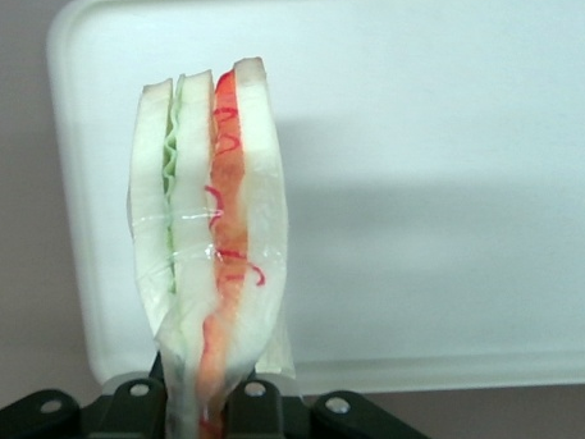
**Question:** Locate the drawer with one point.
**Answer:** This photo doesn't show any drawer.

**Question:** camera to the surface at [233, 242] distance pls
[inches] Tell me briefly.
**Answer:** Approximately 5.7 in.

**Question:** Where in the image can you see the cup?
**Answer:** I don't see any cup in this image.

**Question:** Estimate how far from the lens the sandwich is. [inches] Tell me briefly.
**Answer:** The camera is 5.6 in from the sandwich.

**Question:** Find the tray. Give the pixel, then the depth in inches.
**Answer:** [451, 161], 12.6 in

